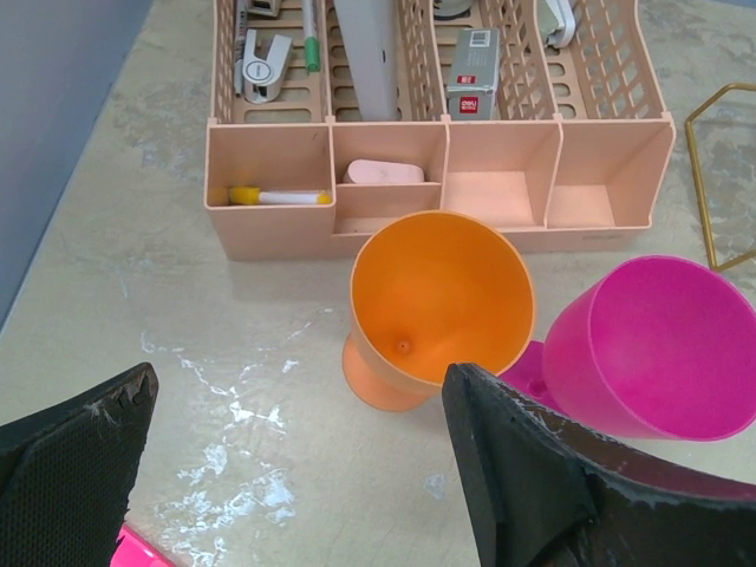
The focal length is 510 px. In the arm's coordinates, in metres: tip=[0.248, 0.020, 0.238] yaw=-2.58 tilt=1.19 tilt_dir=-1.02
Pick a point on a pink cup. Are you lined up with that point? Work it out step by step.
Pink cup: pixel (658, 363)
Spot straight below the gripper: (317, 436)
Error right in the picture: about 0.186 m
Error up in the picture: about 0.029 m
Picture right, in the arm's axes = (cos(yaw), sin(yaw)) = (cos(-2.58), sin(-2.58)) = (-0.846, -0.533)
Picture up, in the arm's axes = (-sin(yaw), cos(yaw)) = (0.533, -0.846)
Move = error right * picture right + error up * picture up = 0.186 * (-0.846, -0.533) + 0.029 * (0.533, -0.846) = (-0.142, -0.124) m
New position = tip + move = (0.248, 0.020) + (-0.142, -0.124) = (0.106, -0.104) m
Distance to move = sqrt((-0.142)^2 + (-0.124)^2) = 0.189 m
Lined up (within 0.02 m)? 0.189 >= 0.02, so no
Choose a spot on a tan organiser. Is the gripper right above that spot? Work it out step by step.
Tan organiser: pixel (549, 171)
Spot straight below the gripper: (317, 436)
Error right in the picture: about 0.167 m
Error up in the picture: about 0.179 m
Picture right, in the arm's axes = (cos(yaw), sin(yaw)) = (cos(-2.58), sin(-2.58)) = (-0.846, -0.533)
Picture up, in the arm's axes = (-sin(yaw), cos(yaw)) = (0.533, -0.846)
Move = error right * picture right + error up * picture up = 0.167 * (-0.846, -0.533) + 0.179 * (0.533, -0.846) = (-0.046, -0.240) m
New position = tip + move = (0.248, 0.020) + (-0.046, -0.240) = (0.202, -0.220) m
Distance to move = sqrt((-0.046)^2 + (-0.240)^2) = 0.244 m
Lined up (within 0.02 m)? 0.244 >= 0.02, so no
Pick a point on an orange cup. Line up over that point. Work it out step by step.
Orange cup: pixel (442, 289)
Spot straight below the gripper: (317, 436)
Error right in the picture: about 0.072 m
Error up in the picture: about 0.073 m
Picture right, in the arm's axes = (cos(yaw), sin(yaw)) = (cos(-2.58), sin(-2.58)) = (-0.846, -0.533)
Picture up, in the arm's axes = (-sin(yaw), cos(yaw)) = (0.533, -0.846)
Move = error right * picture right + error up * picture up = 0.072 * (-0.846, -0.533) + 0.073 * (0.533, -0.846) = (-0.022, -0.100) m
New position = tip + move = (0.248, 0.020) + (-0.022, -0.100) = (0.226, -0.080) m
Distance to move = sqrt((-0.022)^2 + (-0.100)^2) = 0.102 m
Already lined up (within 0.02 m)? 0.102 >= 0.02, so no
